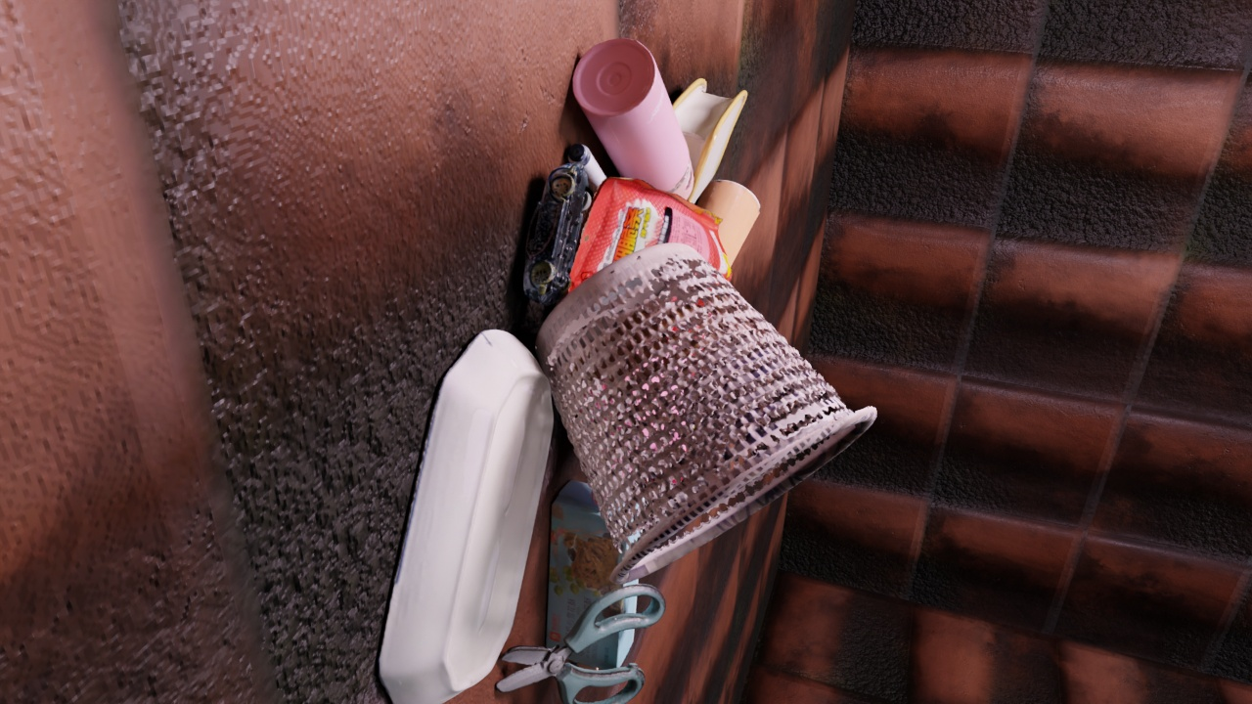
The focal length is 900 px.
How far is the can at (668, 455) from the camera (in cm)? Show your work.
Endpoints: (657, 421), (657, 499)
Real span ≈ 9.1 cm
Apparent span = 499 − 421 = 78 px
Depth = focal length × real span / apparent span = 900 × 9.1 / 78 = 105.0 cm
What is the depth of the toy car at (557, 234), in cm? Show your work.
Endpoints: (573, 163), (536, 303)
Real span ≈ 10.4 cm
Apparent span = √((573 − 536)² + (303 − 163)²) = 145 px
Depth = focal length × real span / apparent span = 900 × 10.4 / 145 = 64.6 cm
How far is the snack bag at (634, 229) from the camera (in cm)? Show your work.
Endpoints: (570, 268), (731, 268)
Real span ≈ 13.9 cm
Apparent span = 731 − 570 = 161 px
Depth = focal length × real span / apparent span = 900 × 13.9 / 161 = 77.7 cm
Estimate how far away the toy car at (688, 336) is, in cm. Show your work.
Endpoints: (687, 303), (686, 372)
Real span ≈ 8.3 cm
Apparent span = √((687 − 686)² + (372 − 303)²) = 69 px
Depth = focal length × real span / apparent span = 900 × 8.3 / 69 = 108.3 cm
